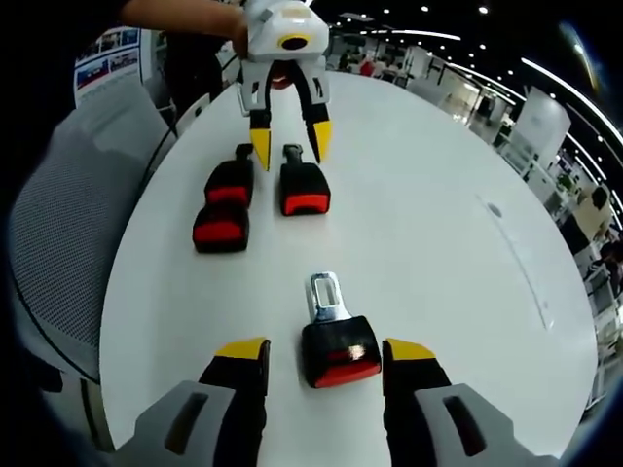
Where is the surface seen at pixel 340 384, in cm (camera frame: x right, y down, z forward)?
(1.4, 9.4, 11.2)

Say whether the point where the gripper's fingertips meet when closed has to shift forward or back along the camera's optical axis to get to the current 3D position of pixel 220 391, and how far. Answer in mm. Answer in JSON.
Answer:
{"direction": "back", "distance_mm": 72}

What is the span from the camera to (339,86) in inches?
27.80

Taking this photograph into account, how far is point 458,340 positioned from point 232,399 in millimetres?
197

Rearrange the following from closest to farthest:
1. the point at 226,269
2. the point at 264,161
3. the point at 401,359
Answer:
the point at 401,359 < the point at 226,269 < the point at 264,161

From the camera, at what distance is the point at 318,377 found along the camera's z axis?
0.353 feet

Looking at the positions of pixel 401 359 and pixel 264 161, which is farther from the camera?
pixel 264 161

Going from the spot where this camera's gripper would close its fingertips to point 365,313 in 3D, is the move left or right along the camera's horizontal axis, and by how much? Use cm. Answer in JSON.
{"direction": "right", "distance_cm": 3.4}

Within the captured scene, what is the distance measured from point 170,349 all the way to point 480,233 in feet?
1.306

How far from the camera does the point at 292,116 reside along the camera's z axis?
0.393 metres

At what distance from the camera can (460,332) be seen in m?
0.154

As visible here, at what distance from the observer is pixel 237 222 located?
163mm

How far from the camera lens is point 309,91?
185mm

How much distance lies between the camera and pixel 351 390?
0.122 m

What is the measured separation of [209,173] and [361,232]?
215 mm

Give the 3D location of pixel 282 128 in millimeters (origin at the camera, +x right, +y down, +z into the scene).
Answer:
(-69, -214, 346)

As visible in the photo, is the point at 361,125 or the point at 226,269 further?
the point at 361,125

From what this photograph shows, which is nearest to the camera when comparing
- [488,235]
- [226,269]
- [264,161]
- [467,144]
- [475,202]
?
[226,269]

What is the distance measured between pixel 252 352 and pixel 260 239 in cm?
12.3

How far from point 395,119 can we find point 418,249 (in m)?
0.473

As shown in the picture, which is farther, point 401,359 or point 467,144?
point 467,144

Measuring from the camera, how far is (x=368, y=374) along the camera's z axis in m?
0.112

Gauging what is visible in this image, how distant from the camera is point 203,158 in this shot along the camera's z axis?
0.268m

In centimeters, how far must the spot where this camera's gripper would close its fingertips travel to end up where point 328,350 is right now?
1.2

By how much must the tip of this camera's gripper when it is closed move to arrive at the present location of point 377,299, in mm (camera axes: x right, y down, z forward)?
(46, -12, 44)

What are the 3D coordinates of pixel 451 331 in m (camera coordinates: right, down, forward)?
(0.126, 0.086, 0.155)

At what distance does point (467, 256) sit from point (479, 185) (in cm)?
25.5
